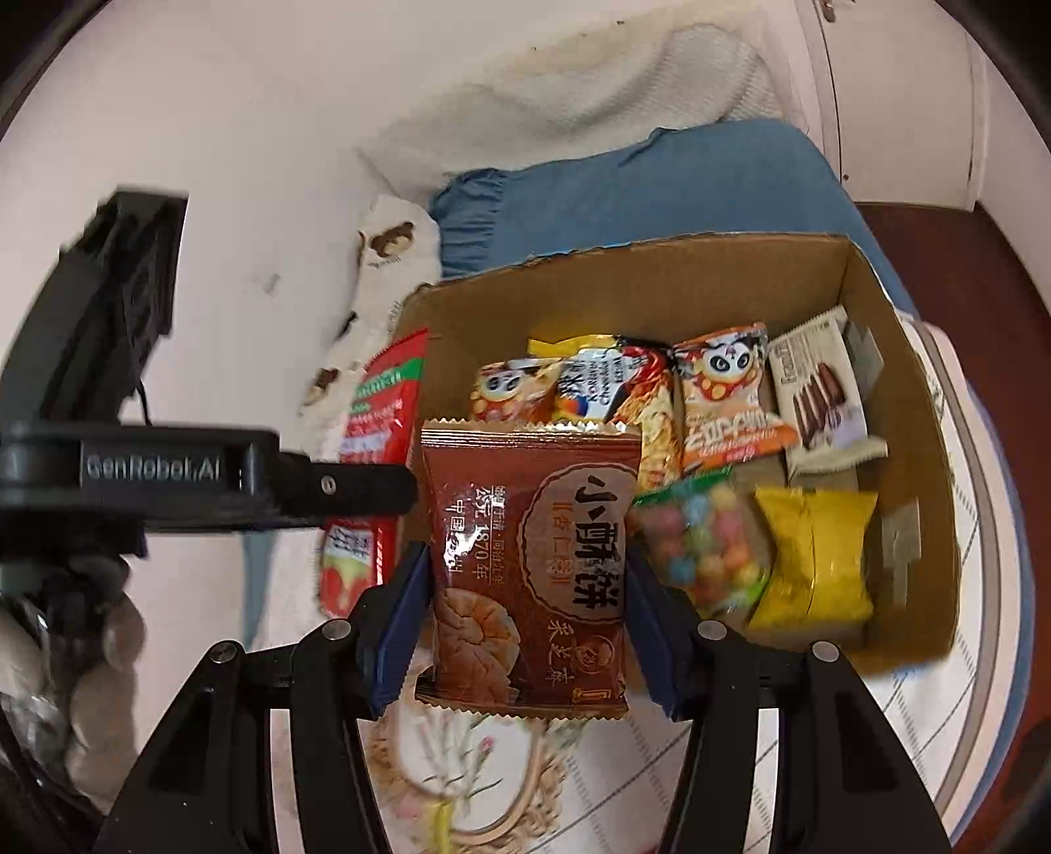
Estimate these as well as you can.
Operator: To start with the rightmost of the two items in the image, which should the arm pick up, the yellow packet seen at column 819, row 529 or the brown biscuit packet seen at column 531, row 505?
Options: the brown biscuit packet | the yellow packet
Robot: the yellow packet
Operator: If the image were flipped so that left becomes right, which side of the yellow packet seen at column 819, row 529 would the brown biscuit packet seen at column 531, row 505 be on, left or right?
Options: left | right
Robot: right
